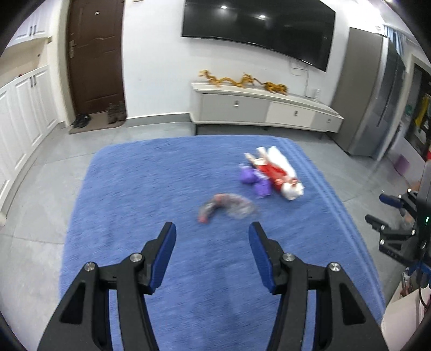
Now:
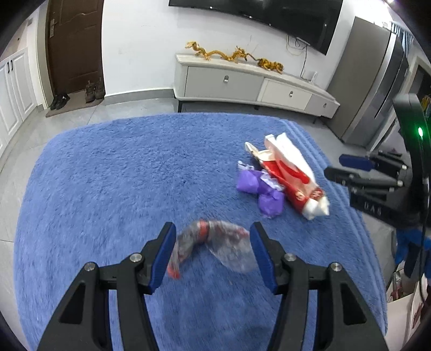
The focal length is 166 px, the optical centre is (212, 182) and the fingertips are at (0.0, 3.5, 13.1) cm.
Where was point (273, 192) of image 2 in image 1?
[262, 180]
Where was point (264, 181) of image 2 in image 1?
[256, 174]
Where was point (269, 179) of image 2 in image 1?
[259, 173]
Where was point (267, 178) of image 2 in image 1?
[258, 172]
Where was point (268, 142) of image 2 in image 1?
[260, 152]
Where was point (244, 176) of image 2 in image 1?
[244, 172]
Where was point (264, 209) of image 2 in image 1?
[257, 192]
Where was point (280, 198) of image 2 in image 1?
[267, 184]
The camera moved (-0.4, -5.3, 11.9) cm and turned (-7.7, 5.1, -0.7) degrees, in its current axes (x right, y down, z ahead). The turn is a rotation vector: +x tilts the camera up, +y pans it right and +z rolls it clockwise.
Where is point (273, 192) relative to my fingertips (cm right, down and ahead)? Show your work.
Same point in image 1: (262, 180)
Lens distortion: small
Corrected for the turn = (262, 180) rotated by (7.7, -5.1, 0.7) degrees = (247, 158)
Disparity in y = 158 - 192 = -34 px
Pixels from centre = 158 - 182 = -24 px
Depth = (focal length * move down - pixels from centre * move ahead) / disparity = (166 * (-5.3) - (-24) * 11.9) / (-34) = (-879.8 - (-285.6)) / (-34) = -594.2 / (-34) = 17.5 cm
Right of the camera ≈ 6.7 cm
Down from the camera ≈ 1.2 cm
From the fingertips = (right, down, depth) - fingertips = (6.7, 1.2, 17.5) - (0.0, 3.5, 13.1) = (6.7, -2.3, 4.4) cm
Would closing now pinch that exact spot? no
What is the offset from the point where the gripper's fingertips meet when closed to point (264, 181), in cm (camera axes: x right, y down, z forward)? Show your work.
Same point in image 1: (256, 174)
Lens distortion: small
Corrected for the turn = (256, 174) rotated by (7.7, -5.1, 0.7) degrees = (241, 152)
Disparity in y = 152 - 181 = -29 px
Pixels from centre = 152 - 182 = -30 px
Depth = (focal length * move down - pixels from centre * move ahead) / disparity = (166 * (-5.3) - (-30) * 11.9) / (-29) = (-879.8 - (-357)) / (-29) = -522.8 / (-29) = 18.0 cm
Right of the camera ≈ 5.8 cm
Down from the camera ≈ -0.1 cm
From the fingertips = (right, down, depth) - fingertips = (5.8, -0.1, 18.0) - (0.0, 3.5, 13.1) = (5.8, -3.6, 4.9) cm
Would closing now pinch that exact spot? no
